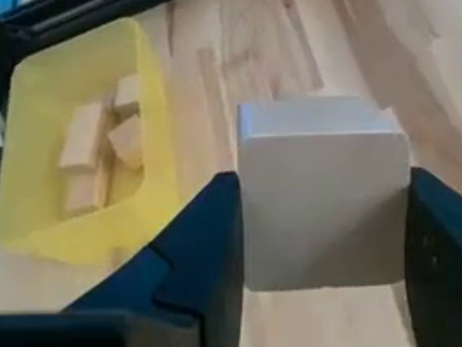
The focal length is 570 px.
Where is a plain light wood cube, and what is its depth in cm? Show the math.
Position in the image: (124, 138)
Edge pixels: (124, 121), (126, 165)
Size in pixels = sqrt((126 - 124)^2 + (165 - 121)^2) = 44 px
Real size ≈ 3.6 cm
Distance = focal length * real size / size in pixels = 570 * 3.6 / 44 = 46.6 cm
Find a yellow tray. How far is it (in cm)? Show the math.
Position in the image: (70, 74)
Edge pixels: (66, 42), (92, 262)
Size in pixels = sqrt((92 - 66)^2 + (262 - 42)^2) = 222 px
Real size ≈ 19.6 cm
Distance = focal length * real size / size in pixels = 570 * 19.6 / 222 = 50.3 cm
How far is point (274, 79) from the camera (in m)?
0.490
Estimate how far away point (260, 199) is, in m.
0.098
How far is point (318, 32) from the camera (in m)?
0.504
